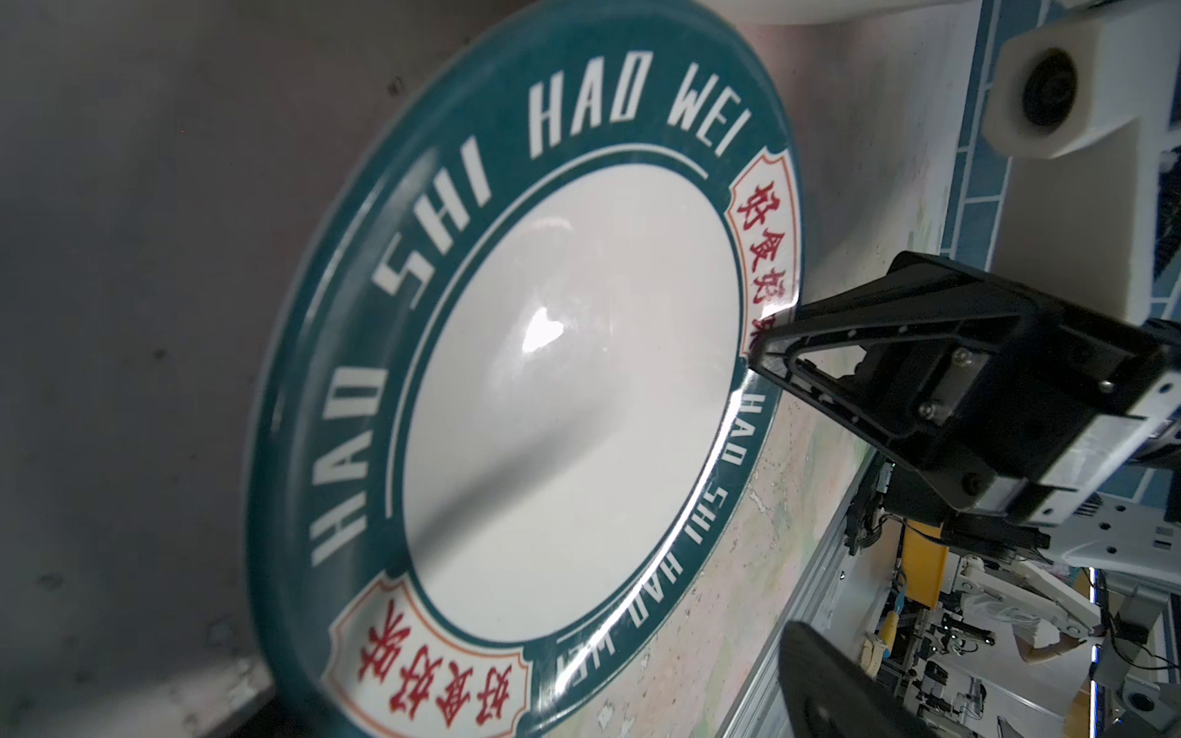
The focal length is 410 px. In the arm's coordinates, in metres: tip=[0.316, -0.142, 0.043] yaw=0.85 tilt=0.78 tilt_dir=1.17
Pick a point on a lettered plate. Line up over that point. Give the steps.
Lettered plate: at (514, 406)
Going straight down, the gripper lands at: (496, 578)
Gap right in the picture ~ 0.003 m
Gap up in the picture ~ 0.047 m
Picture right, in the arm's axes = (cos(yaw), sin(yaw)) = (cos(0.85), sin(0.85)) = (0.660, 0.751)
Picture up, in the arm's axes = (-sin(yaw), cos(yaw)) = (-0.751, 0.660)
Move = gap right * picture right + gap up * picture up = 0.003 * (0.660, 0.751) + 0.047 * (-0.751, 0.660) = (-0.033, 0.033) m
Goal = tip + move = (0.316, -0.142) + (-0.033, 0.033) = (0.283, -0.109) m
Distance to move = sqrt((-0.033)**2 + 0.033**2) = 0.047 m
Lined up already (within 0.02 m)? 0.047 >= 0.02, so no
